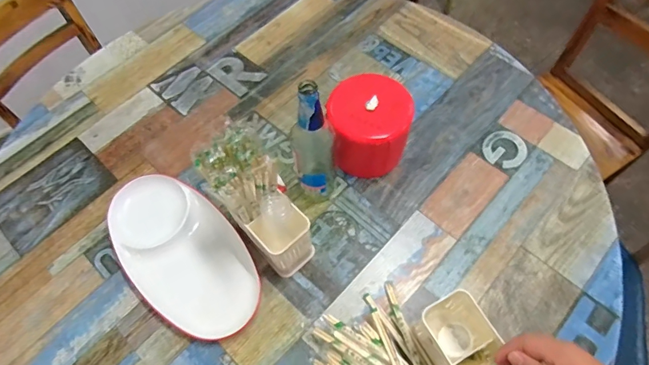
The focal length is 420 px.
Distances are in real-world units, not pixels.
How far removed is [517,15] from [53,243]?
80.52 inches

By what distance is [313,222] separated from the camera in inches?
29.80

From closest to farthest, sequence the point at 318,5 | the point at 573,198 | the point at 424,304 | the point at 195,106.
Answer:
the point at 424,304 → the point at 573,198 → the point at 195,106 → the point at 318,5

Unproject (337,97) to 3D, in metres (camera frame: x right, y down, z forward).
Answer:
(0.022, -0.148, 0.734)

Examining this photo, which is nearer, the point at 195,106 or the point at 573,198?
the point at 573,198

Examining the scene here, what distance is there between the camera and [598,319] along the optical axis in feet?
2.199

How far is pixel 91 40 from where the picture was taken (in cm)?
119.1

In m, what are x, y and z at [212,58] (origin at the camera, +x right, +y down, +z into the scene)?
(-0.252, -0.279, 0.946)

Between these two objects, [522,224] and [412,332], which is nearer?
[412,332]

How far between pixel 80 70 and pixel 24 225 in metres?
0.371

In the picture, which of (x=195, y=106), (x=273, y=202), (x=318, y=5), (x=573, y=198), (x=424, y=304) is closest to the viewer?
(x=273, y=202)

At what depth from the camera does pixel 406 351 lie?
2.070 ft

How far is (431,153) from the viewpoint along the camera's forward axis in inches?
31.92

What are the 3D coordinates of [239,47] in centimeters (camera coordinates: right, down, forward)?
(-19.4, -30.9, 96.2)

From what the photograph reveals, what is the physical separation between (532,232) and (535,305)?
13.0cm

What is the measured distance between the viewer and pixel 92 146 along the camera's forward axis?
2.781 ft

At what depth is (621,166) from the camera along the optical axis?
3.870 ft

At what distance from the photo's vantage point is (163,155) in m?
0.843

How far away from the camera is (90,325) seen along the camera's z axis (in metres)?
0.688

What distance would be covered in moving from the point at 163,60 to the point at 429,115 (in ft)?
1.973

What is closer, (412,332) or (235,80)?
(412,332)

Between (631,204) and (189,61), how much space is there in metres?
1.586

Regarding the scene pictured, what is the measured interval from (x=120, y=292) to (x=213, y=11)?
692 millimetres
